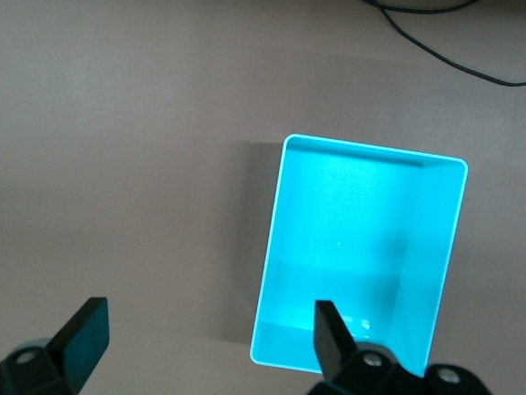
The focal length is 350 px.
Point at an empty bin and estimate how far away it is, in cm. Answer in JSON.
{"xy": [353, 240], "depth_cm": 55.1}
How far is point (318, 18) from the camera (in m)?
0.526
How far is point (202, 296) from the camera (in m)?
0.570
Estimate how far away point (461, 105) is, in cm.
52.9
